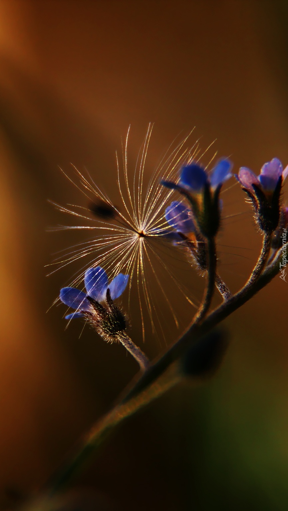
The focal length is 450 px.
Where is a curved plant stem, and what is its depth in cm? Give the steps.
Pixel: (162, 370)
Endpoints: (50, 492), (281, 247)
Apparent span = √((281 − 50)² + (492 − 247)²) = 337 px
Actual span ≈ 2.7 cm
Distance from the camera = focal length × actual span / apparent span = 450 × 2.7 / 337 = 3.6 cm
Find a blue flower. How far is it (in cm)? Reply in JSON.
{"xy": [203, 193], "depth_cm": 3.6}
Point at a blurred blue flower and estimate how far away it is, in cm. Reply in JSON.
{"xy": [92, 291], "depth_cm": 4.3}
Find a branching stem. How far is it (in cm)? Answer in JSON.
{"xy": [134, 350], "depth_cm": 4.1}
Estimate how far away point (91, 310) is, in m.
0.04
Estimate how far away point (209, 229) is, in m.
0.04
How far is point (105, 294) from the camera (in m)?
0.04
